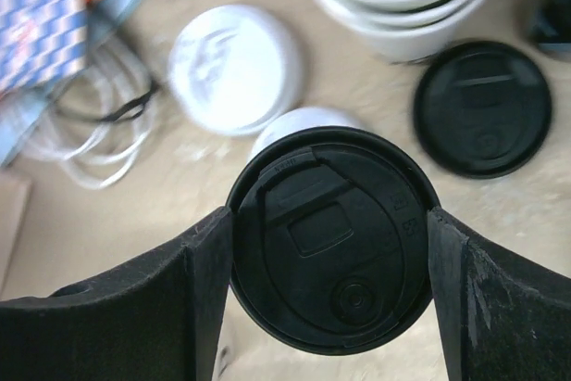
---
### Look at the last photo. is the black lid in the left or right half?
right

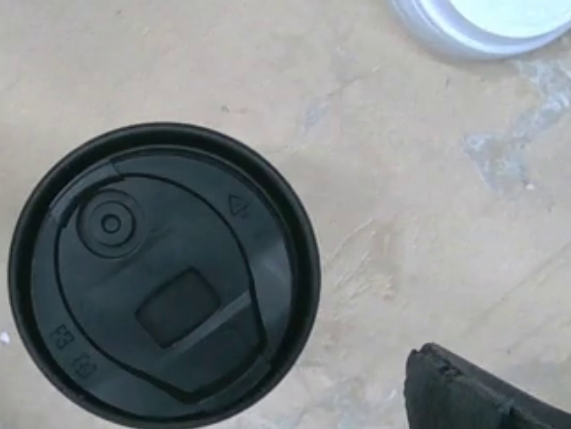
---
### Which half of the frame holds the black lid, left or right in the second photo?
left

